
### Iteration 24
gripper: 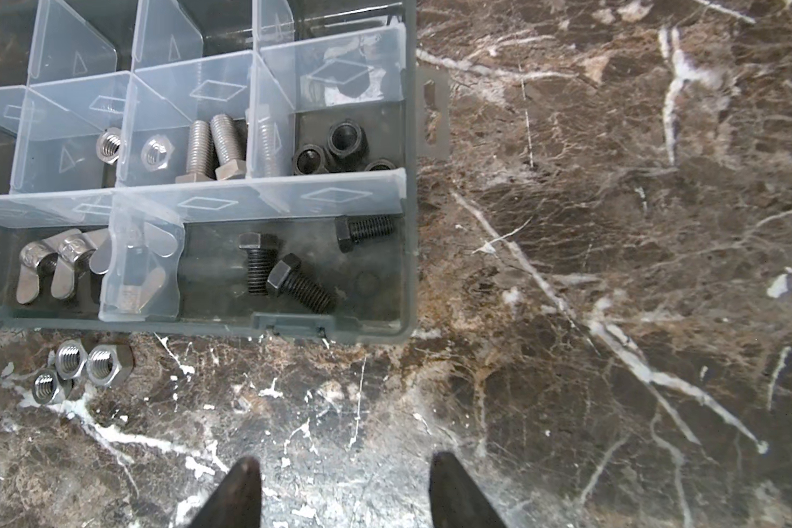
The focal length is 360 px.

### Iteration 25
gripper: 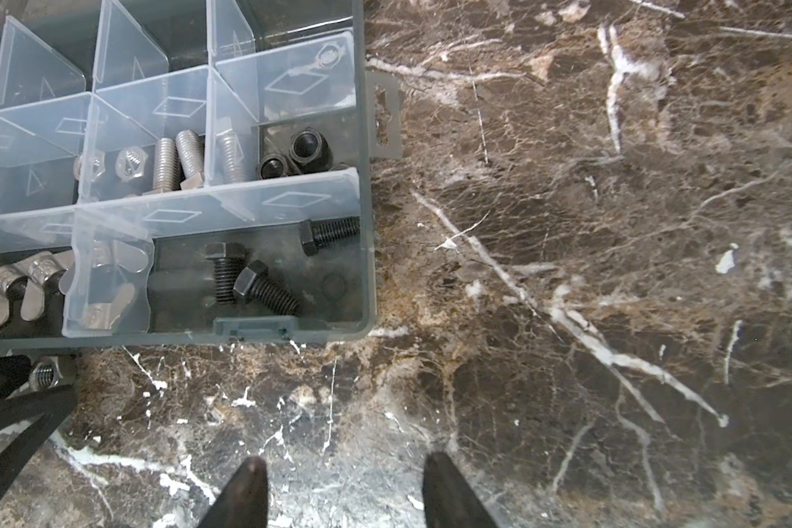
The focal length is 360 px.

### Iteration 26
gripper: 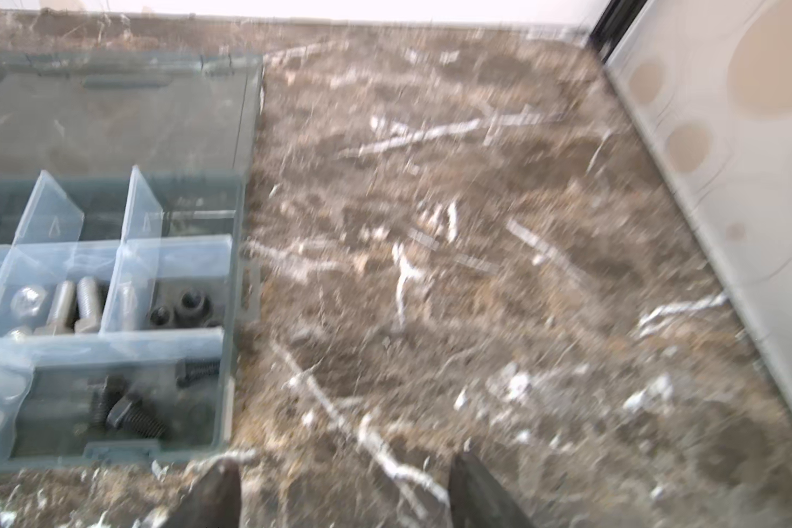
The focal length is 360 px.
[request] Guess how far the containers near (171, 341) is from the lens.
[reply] 23.5 centimetres
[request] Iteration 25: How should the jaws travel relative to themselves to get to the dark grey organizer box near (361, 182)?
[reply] 0.9 centimetres right, 4.5 centimetres up, 10.1 centimetres forward
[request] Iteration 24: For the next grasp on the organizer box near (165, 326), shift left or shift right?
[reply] Left
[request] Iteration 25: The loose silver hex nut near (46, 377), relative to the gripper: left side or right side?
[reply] Left
